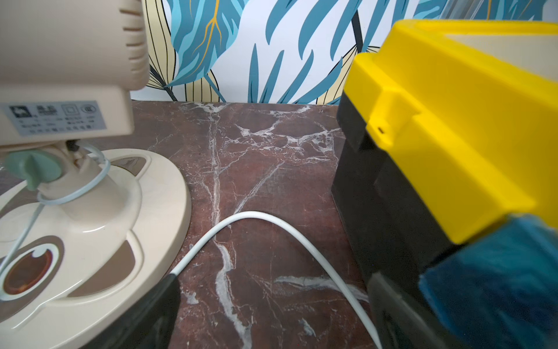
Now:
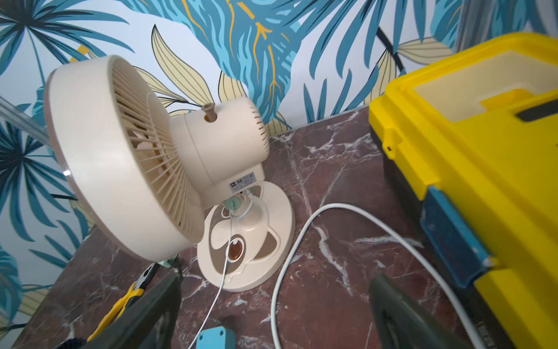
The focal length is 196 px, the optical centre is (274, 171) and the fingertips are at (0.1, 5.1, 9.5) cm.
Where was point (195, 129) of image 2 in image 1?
out of view
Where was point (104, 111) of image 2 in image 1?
out of view
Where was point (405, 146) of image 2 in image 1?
[431, 122]
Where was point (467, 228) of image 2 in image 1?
out of view
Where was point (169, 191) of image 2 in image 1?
out of view
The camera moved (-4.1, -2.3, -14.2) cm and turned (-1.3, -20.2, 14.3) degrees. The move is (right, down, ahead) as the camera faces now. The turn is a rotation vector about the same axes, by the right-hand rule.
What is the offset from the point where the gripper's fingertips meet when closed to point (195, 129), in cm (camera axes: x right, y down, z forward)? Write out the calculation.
Match in image 1: out of view, so can't triangulate
Depth by eye ≈ 24.7 cm
Right of the camera ≈ -9.9 cm
Down from the camera ≈ -4.9 cm
From the fingertips = (right, down, depth) − fingertips = (-9.9, -4.9, 24.7) − (0.1, 5.1, 9.5) = (-10.0, -10.0, 15.2) cm
Between the fingers? no
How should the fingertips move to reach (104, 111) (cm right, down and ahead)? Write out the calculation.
Match in image 1: out of view, so can't triangulate
Depth by eye ≈ 15.6 cm
Right of the camera ≈ -13.5 cm
Down from the camera ≈ -4.5 cm
From the fingertips = (right, down, depth) − fingertips = (-13.5, -4.5, 15.6) − (0.1, 5.1, 9.5) = (-13.6, -9.6, 6.1) cm
Between the fingers? no
